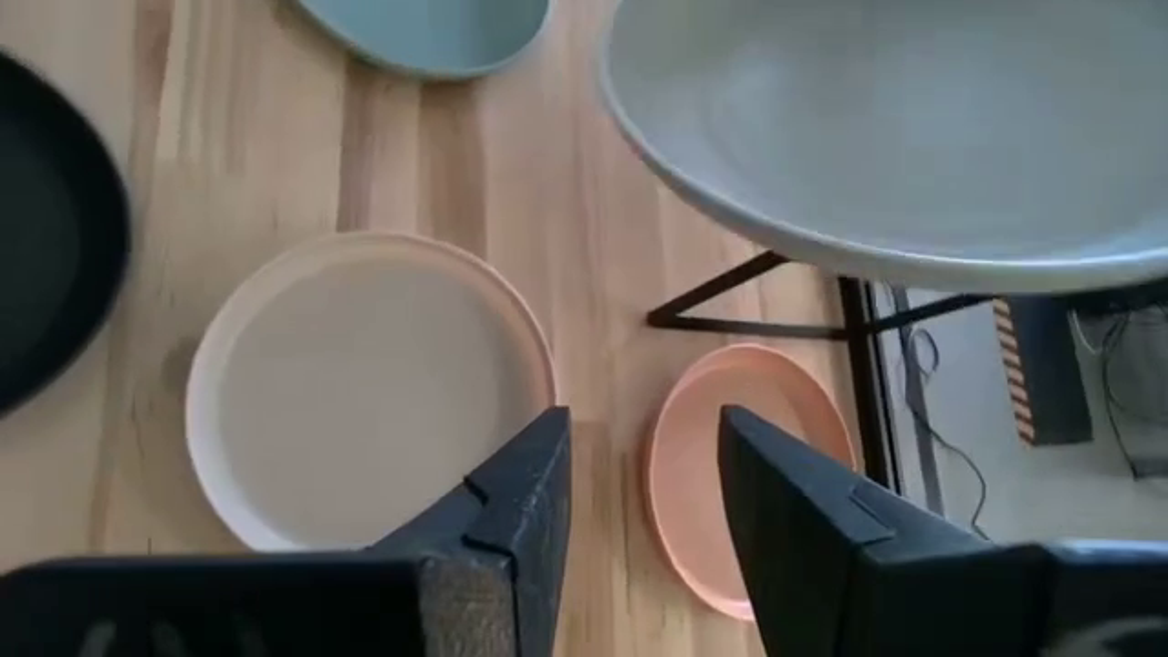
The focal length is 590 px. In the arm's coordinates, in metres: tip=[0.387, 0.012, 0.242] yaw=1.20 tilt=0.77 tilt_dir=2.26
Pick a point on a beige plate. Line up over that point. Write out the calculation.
Beige plate: pixel (371, 373)
Going straight down, the gripper lands at: (421, 479)
Offset right in the image ≈ -0.033 m
Offset up in the image ≈ 0.056 m
Image right, in the arm's axes = (cos(yaw), sin(yaw)) = (cos(1.20), sin(1.20)) = (0.362, 0.932)
Image up, in the arm's axes = (-sin(yaw), cos(yaw)) = (-0.932, 0.362)
Move = offset right · image right + offset up · image up = -0.033 · (0.362, 0.932) + 0.056 · (-0.932, 0.362) = (-0.064, -0.010) m
New position = tip + move = (0.387, 0.012) + (-0.064, -0.010) = (0.323, 0.002) m
Length of the move = √((-0.064)² + (-0.010)²) = 0.065 m
Lined up before moving (within 0.02 m)? 0.065 ≥ 0.02, so no
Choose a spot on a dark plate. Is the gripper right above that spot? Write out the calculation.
Dark plate: pixel (62, 192)
Going straight down, the gripper lands at: (421, 479)
Offset right in the image ≈ -0.179 m
Offset up in the image ≈ 0.126 m
Image right, in the arm's axes = (cos(yaw), sin(yaw)) = (cos(1.20), sin(1.20)) = (0.362, 0.932)
Image up, in the arm's axes = (-sin(yaw), cos(yaw)) = (-0.932, 0.362)
Move = offset right · image right + offset up · image up = -0.179 · (0.362, 0.932) + 0.126 · (-0.932, 0.362) = (-0.182, -0.121) m
New position = tip + move = (0.387, 0.012) + (-0.182, -0.121) = (0.205, -0.109) m
Length of the move = √((-0.182)² + (-0.121)²) = 0.219 m
Lined up (within 0.02 m)? 0.219 ≥ 0.02, so no
